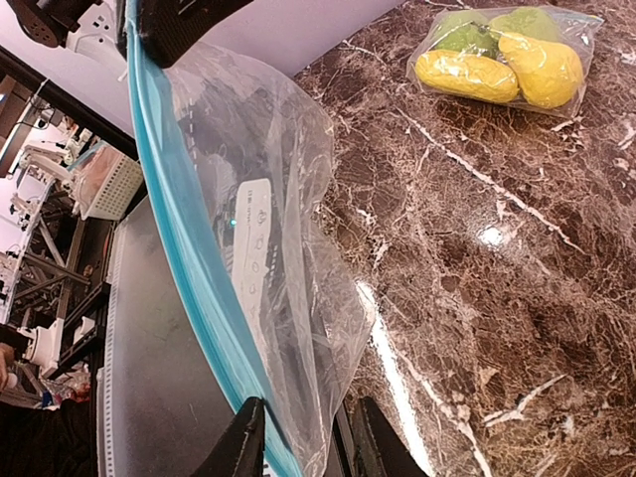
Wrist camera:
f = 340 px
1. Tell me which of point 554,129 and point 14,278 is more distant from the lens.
It would be point 14,278.
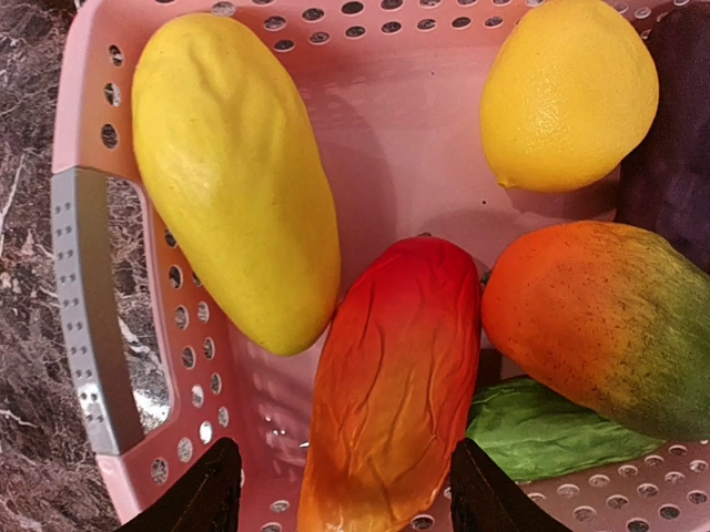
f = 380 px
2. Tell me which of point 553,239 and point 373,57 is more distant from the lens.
It would be point 373,57.
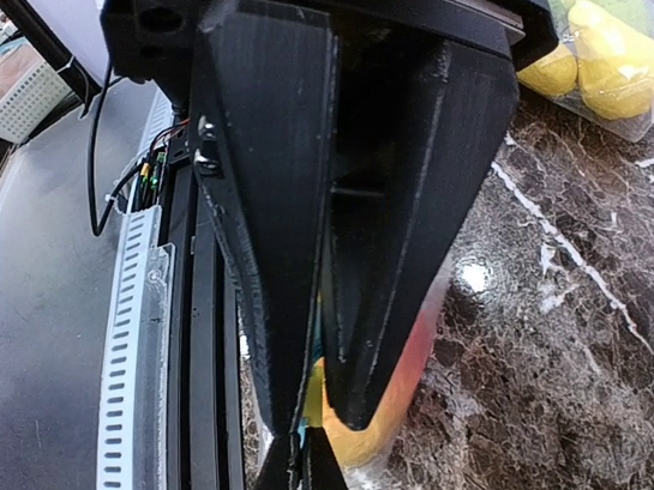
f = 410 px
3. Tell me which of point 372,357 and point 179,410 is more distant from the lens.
It would be point 179,410.
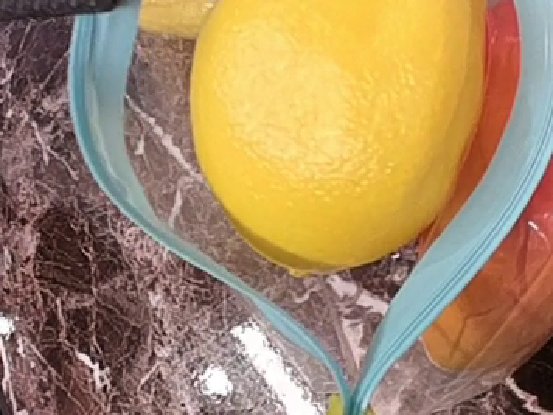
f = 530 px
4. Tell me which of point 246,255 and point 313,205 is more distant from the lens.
It would be point 246,255.
